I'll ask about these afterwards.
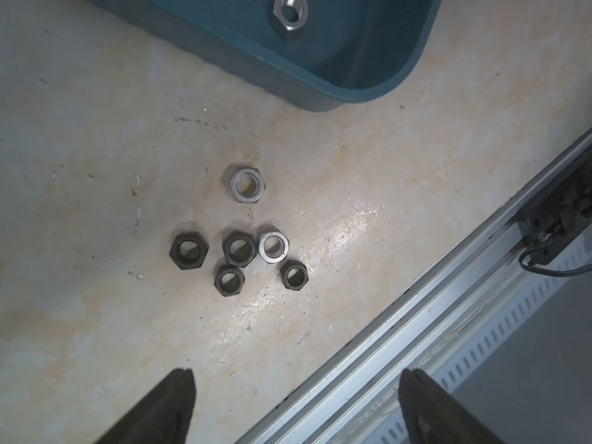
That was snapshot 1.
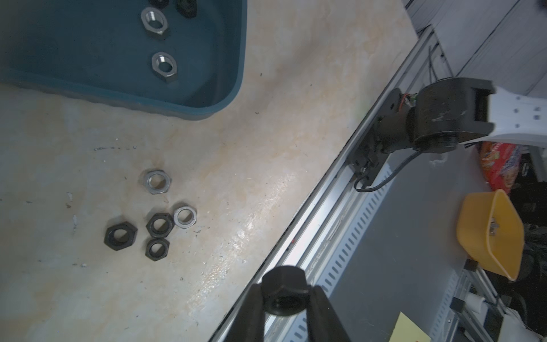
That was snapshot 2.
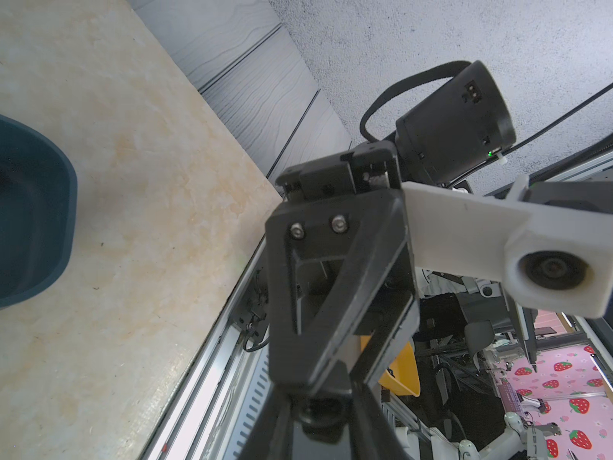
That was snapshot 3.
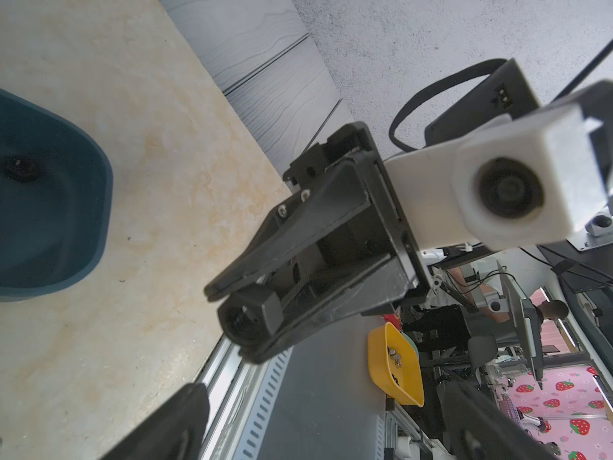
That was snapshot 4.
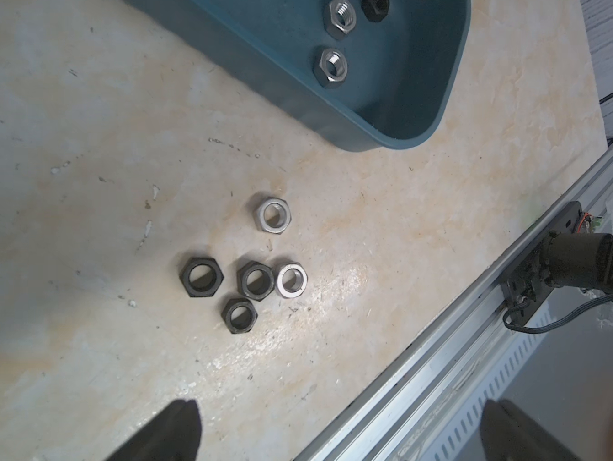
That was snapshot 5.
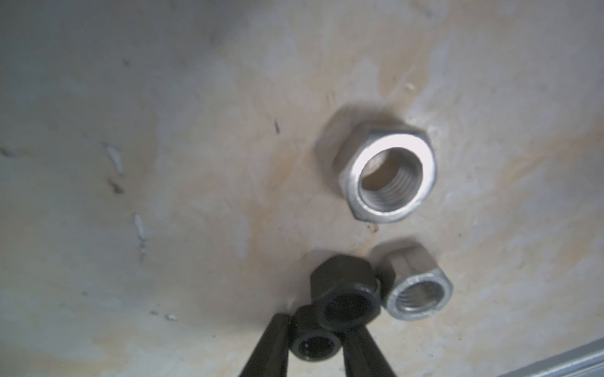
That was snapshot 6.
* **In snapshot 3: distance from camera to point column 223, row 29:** 56.5 centimetres
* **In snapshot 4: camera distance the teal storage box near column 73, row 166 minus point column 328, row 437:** -18.8 centimetres
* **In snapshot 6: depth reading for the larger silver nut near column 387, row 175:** 6.3 centimetres
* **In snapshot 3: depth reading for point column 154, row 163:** 41.5 centimetres
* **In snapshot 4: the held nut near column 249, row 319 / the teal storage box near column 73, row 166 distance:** 30.2 centimetres
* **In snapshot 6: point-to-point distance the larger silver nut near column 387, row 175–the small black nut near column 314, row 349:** 7.3 centimetres
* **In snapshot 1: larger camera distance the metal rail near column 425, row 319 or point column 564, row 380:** Point column 564, row 380
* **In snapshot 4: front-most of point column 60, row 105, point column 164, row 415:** Point column 164, row 415
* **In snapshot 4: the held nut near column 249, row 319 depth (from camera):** 9.1 centimetres
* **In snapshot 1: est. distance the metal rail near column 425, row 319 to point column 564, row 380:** 27.2 centimetres
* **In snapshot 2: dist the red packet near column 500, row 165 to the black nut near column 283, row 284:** 82.3 centimetres
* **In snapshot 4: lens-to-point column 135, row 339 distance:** 29.4 centimetres
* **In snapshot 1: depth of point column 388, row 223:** 22.9 centimetres
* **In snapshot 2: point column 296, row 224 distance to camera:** 29.5 centimetres
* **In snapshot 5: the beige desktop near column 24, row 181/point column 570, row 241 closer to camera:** The beige desktop near column 24, row 181
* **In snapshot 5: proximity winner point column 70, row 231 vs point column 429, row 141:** Point column 70, row 231
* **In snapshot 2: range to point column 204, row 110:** 17.2 centimetres
